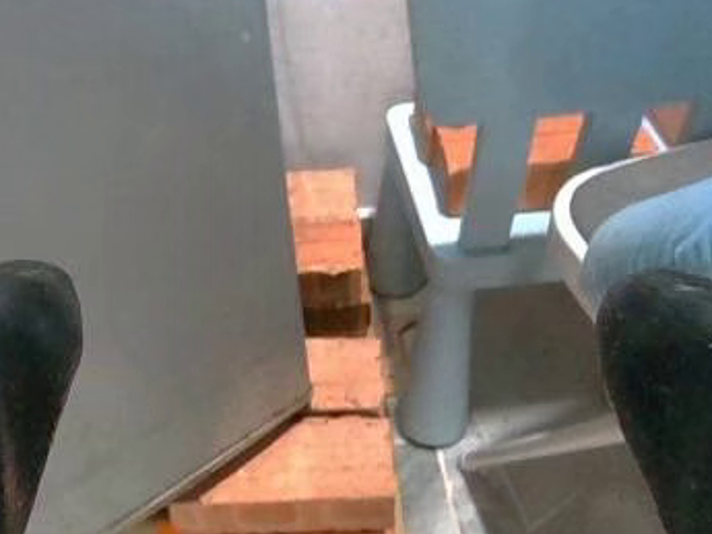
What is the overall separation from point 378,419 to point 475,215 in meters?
0.211

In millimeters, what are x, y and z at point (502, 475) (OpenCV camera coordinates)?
(162, 233, 960)

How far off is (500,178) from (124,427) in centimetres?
38.5

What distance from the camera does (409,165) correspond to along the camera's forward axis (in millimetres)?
919

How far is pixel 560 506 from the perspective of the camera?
0.931 m

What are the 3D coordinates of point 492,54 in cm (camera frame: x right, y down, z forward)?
(10.2, -16.0, 64.3)

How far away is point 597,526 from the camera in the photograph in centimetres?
91.3

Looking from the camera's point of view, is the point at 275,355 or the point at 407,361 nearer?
the point at 275,355

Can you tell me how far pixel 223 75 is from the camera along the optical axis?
53.2 centimetres

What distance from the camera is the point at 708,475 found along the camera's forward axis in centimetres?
8.3

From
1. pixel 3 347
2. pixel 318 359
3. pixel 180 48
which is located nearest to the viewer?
pixel 3 347

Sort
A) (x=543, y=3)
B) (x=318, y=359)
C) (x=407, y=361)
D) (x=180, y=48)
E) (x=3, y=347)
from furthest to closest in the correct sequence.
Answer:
(x=407, y=361) > (x=318, y=359) > (x=543, y=3) > (x=180, y=48) > (x=3, y=347)

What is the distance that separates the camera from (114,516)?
704 millimetres

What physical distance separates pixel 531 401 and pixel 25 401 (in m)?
0.983

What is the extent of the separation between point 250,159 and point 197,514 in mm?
366

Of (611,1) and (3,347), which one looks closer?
(3,347)

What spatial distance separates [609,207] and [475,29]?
0.625 ft

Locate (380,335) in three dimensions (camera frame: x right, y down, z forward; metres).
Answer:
(0.030, 0.087, 1.082)

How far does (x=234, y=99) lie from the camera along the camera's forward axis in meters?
0.549

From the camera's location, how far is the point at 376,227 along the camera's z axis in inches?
42.86

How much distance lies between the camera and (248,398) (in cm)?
73.9

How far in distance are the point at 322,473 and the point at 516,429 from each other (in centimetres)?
31.8

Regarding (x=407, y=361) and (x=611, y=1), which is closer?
(x=611, y=1)
